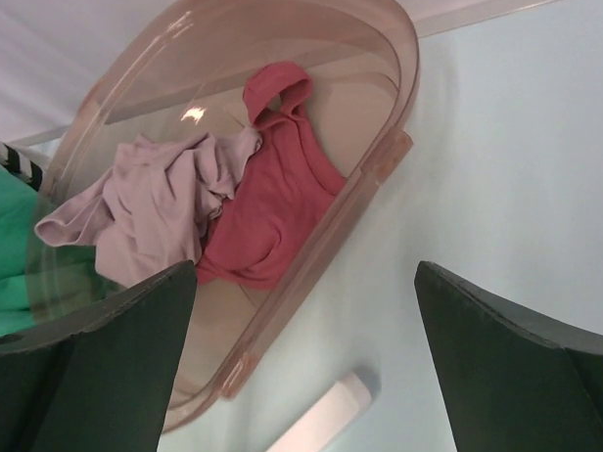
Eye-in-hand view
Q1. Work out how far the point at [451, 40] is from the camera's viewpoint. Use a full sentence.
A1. The distance between the lens and the point at [451, 40] is 39.2 centimeters.

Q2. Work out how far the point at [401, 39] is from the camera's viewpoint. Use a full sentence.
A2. The distance between the lens and the point at [401, 39] is 29.3 centimeters.

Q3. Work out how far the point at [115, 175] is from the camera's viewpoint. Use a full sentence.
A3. The distance between the lens and the point at [115, 175] is 41.7 centimeters.

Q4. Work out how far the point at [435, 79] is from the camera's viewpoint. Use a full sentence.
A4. The distance between the lens and the point at [435, 79] is 38.5 centimeters.

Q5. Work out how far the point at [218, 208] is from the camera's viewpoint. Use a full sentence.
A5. The distance between the lens and the point at [218, 208] is 39.9 centimeters.

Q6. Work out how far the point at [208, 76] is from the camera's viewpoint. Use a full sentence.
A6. The distance between the lens and the point at [208, 76] is 48.3 centimeters.

